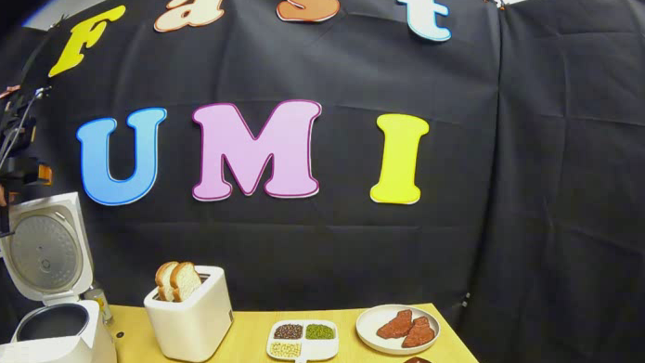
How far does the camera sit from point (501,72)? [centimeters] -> 93.2cm
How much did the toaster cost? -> Can't tell from the photo
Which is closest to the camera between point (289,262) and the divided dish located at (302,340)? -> the divided dish located at (302,340)
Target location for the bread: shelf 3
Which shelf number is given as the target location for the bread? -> Shelf 3
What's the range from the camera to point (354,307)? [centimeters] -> 85.8cm
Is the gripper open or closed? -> Can't tell, its jaws aren't clearly visible
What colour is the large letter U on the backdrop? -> The letter U is blue.
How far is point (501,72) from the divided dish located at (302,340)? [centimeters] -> 120.9cm
